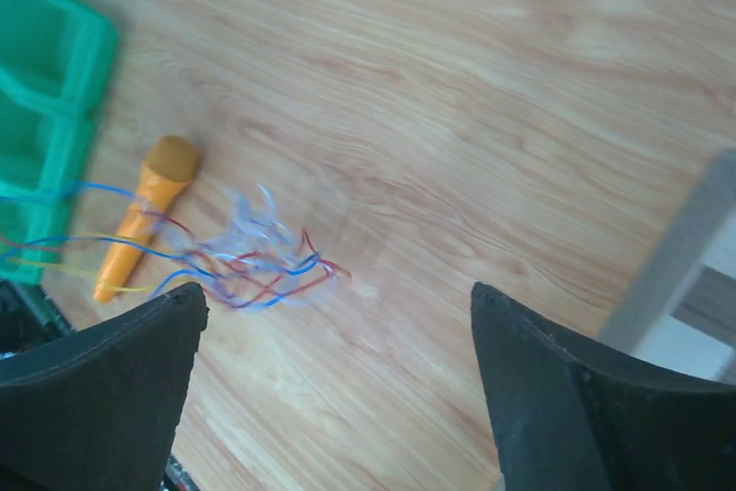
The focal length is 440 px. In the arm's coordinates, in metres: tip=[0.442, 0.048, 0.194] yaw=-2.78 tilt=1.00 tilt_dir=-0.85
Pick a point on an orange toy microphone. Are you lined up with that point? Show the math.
Orange toy microphone: pixel (169, 169)
Going straight down, the gripper lands at: (471, 275)
Offset right in the image: about -0.284 m
Offset up in the image: about 0.101 m
Image right, in the arm's axes = (cos(yaw), sin(yaw)) = (cos(-2.78), sin(-2.78)) = (-0.935, -0.354)
Image up, in the arm's axes = (-sin(yaw), cos(yaw)) = (0.354, -0.935)
Move = offset right * image right + offset up * image up = -0.284 * (-0.935, -0.354) + 0.101 * (0.354, -0.935) = (0.301, 0.006) m
Goal = tip + move = (0.442, 0.048) + (0.301, 0.006) = (0.743, 0.054) m
Distance to move = sqrt(0.301^2 + 0.006^2) = 0.301 m
Lined up (within 0.02 m)? 0.301 >= 0.02, so no
